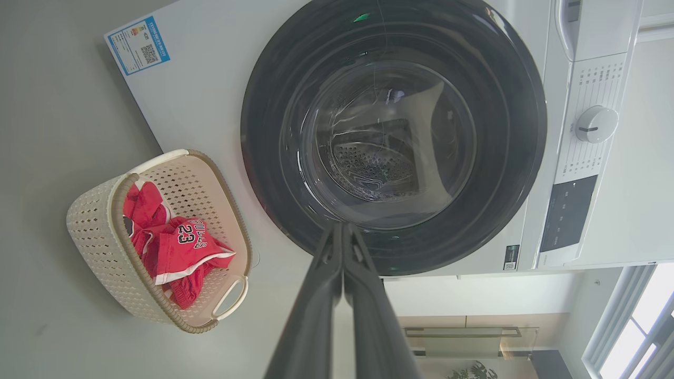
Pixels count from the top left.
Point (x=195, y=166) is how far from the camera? about 15.2 inches
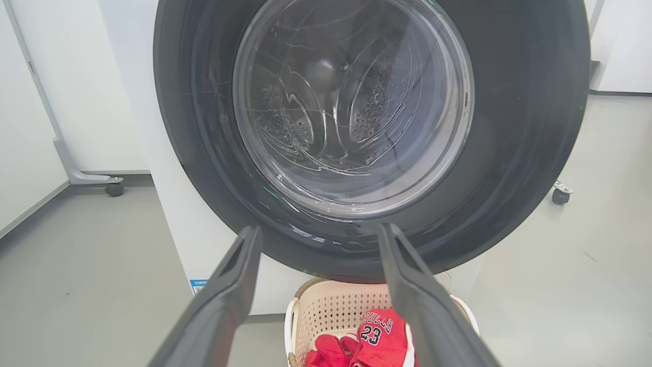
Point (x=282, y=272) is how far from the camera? about 22.0 inches
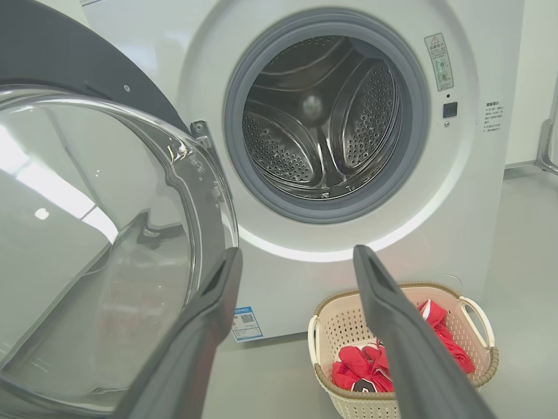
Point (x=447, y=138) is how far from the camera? about 17.2 inches
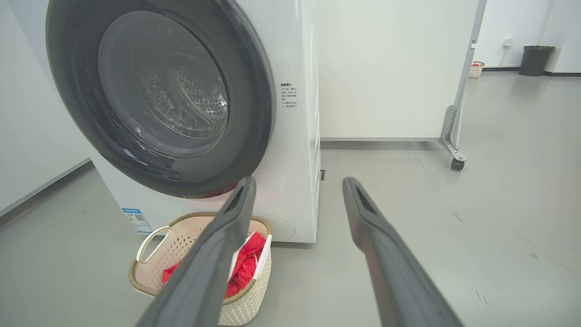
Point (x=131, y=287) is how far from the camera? about 22.4 inches
